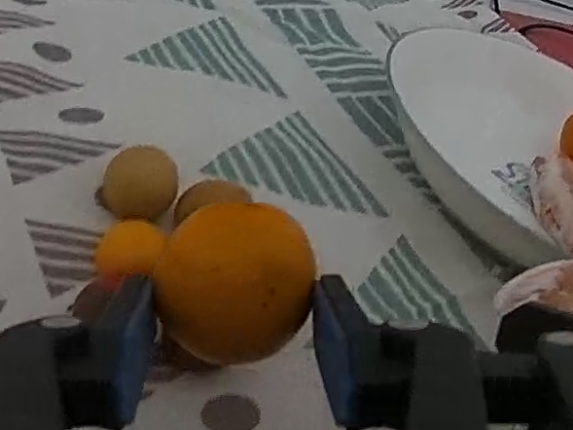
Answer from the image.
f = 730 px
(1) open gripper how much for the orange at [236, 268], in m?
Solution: About 0.031 m
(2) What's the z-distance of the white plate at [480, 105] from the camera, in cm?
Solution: About 38.3 cm
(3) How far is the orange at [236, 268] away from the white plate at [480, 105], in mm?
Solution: About 282 mm
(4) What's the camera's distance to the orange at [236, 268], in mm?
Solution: About 137 mm
